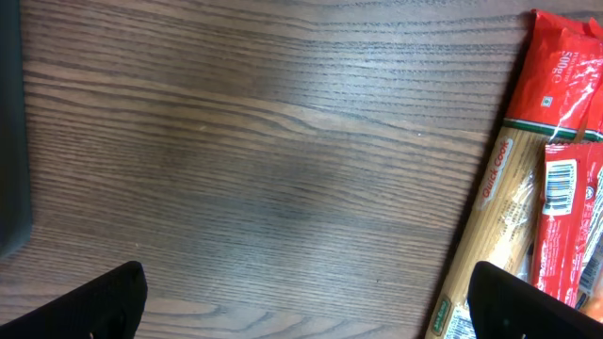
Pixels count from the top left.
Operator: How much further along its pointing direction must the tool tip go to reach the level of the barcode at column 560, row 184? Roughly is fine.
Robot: Approx. 83 mm.
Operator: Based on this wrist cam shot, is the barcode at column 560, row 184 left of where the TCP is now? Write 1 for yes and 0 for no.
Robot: 0
